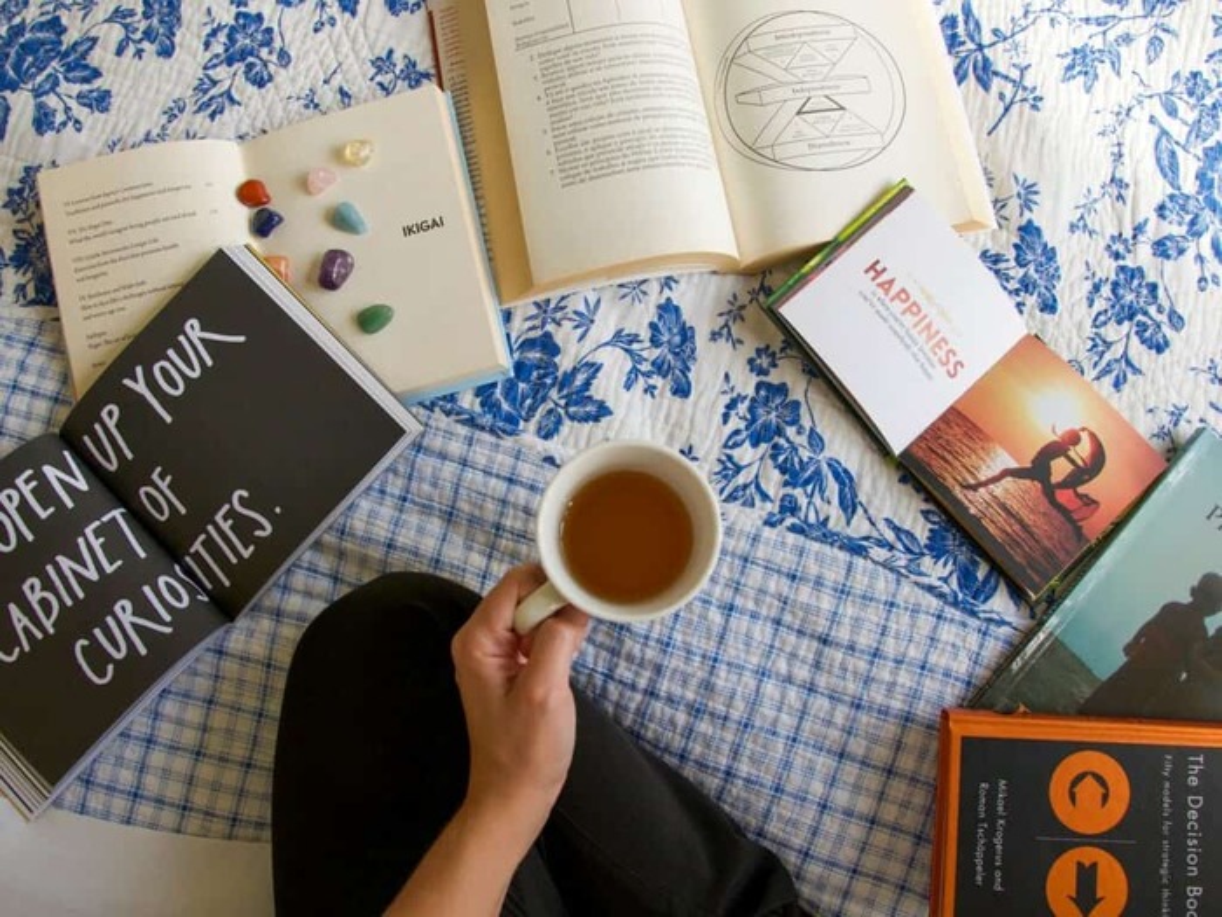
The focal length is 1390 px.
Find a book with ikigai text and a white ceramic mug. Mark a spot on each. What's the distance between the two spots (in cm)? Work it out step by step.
Book with ikigai text: at (301, 224), depth ~ 85.5 cm
White ceramic mug: at (559, 505), depth ~ 71.2 cm
Offset in the image plane ~ 23.4 cm
Depth offset = 85.5 - 71.2 = 14.3 cm
Straight-line distance = sqrt(offset in the image plane**2 + depth offset**2) = sqrt(23.4**2 + 14.3**2) = 27.4 cm
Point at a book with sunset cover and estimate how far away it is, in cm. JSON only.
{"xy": [964, 388], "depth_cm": 84.6}
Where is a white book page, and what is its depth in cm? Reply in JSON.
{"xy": [393, 240], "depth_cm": 85.1}
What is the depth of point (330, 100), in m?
0.883
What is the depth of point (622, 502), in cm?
72.9
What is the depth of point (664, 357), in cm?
85.4
